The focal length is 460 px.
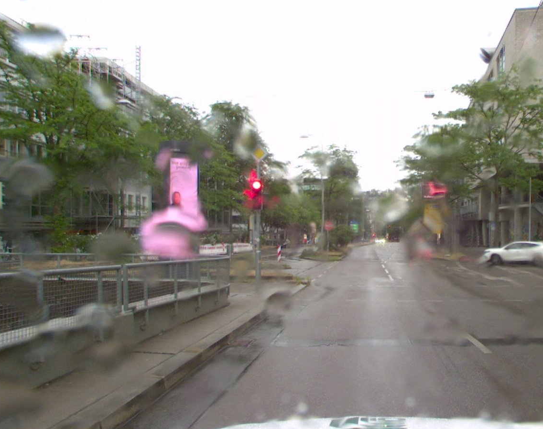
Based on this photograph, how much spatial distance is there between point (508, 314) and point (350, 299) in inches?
170

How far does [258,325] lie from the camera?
344 inches

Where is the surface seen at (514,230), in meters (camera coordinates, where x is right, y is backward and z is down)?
(26.18, -45.87, 1.63)

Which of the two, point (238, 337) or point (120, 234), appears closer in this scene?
point (238, 337)

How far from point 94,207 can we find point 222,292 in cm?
3565

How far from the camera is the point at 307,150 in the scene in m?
47.9

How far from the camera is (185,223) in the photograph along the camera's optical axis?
17.9 meters

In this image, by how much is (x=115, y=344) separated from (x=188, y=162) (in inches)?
486

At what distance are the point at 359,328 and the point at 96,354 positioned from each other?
4139mm

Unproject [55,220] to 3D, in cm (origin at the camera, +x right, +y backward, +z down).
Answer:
(-1262, -3137, 49)

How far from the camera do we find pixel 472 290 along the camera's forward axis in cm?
1345

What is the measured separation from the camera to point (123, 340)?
6.34 meters

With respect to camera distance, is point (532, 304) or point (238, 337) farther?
point (532, 304)

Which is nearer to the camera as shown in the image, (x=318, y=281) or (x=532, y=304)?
(x=532, y=304)

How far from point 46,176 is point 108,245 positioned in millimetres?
6564

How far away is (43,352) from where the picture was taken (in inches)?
197

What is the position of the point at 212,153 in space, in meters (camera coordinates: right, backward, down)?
(-6.05, -56.07, -6.82)

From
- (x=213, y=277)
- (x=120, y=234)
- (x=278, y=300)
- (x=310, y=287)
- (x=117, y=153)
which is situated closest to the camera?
(x=213, y=277)

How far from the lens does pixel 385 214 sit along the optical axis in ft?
134

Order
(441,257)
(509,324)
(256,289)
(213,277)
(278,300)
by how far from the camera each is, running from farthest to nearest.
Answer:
(441,257)
(256,289)
(278,300)
(213,277)
(509,324)

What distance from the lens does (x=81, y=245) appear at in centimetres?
3487

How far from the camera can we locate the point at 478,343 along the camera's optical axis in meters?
6.37

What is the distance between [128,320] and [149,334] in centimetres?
77
